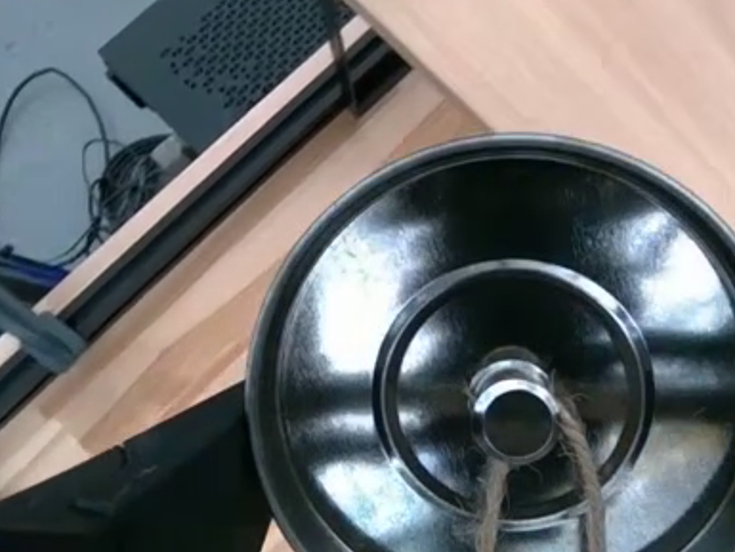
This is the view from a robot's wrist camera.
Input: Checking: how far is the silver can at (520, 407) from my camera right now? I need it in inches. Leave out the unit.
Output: 3
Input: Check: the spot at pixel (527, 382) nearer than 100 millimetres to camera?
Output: yes
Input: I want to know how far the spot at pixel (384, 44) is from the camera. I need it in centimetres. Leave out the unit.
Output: 39
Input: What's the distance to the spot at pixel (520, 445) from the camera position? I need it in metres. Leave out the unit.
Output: 0.07
